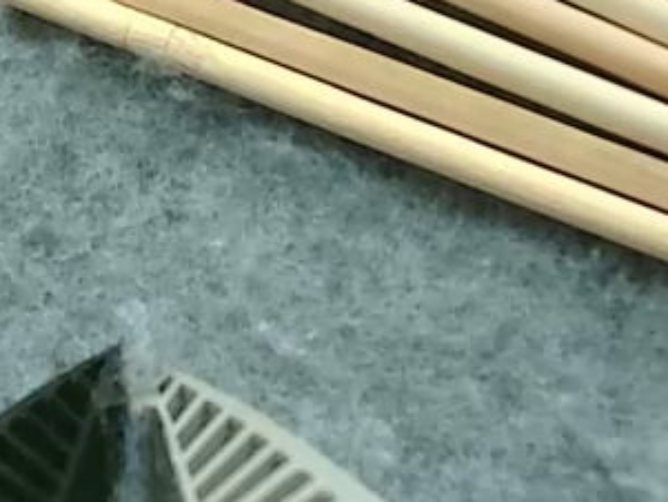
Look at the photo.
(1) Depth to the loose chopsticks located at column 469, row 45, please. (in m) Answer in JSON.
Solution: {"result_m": 0.134}
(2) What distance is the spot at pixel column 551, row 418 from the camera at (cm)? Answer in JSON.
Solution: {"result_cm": 13.7}
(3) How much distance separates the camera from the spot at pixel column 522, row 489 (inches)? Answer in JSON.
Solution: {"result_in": 5.4}
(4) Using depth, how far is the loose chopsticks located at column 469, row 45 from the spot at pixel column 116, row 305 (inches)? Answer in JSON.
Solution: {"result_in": 2.3}
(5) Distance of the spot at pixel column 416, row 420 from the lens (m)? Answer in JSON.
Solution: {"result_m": 0.136}
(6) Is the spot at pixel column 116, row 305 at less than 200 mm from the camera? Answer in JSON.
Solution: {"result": true}
